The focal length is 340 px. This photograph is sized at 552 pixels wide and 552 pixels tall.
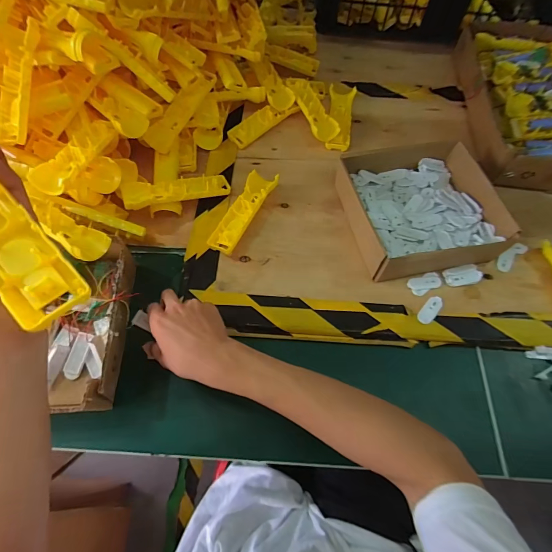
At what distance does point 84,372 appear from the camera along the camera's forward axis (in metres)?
0.428

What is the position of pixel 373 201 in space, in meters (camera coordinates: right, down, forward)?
(0.158, -0.120, 0.546)

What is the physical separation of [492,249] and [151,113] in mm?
553

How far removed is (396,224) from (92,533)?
818 millimetres

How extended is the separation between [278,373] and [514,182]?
0.519m

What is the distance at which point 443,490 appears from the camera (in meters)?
0.296

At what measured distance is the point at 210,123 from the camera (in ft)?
2.015

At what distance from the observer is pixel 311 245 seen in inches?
20.61

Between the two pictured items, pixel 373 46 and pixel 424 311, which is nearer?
pixel 424 311

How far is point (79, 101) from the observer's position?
51.6 centimetres

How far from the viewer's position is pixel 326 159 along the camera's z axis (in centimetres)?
61.2

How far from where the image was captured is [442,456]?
33.3 centimetres

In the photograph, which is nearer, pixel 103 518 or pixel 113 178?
pixel 113 178

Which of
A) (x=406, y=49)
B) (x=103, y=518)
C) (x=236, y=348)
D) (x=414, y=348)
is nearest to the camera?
(x=236, y=348)

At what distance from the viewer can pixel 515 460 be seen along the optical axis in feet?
4.076

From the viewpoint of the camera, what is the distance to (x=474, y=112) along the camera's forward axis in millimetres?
621

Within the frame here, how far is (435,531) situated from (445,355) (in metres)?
0.229

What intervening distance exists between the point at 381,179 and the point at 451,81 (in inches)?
13.94

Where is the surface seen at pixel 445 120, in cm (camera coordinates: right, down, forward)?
(33.0, -30.3, 65.9)

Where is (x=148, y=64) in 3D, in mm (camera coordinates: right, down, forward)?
(-200, -333, 533)

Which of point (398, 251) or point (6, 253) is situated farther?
point (398, 251)

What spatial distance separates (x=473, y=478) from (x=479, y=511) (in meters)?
0.045

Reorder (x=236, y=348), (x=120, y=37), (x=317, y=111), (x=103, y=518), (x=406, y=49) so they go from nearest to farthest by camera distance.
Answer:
1. (x=236, y=348)
2. (x=120, y=37)
3. (x=317, y=111)
4. (x=103, y=518)
5. (x=406, y=49)
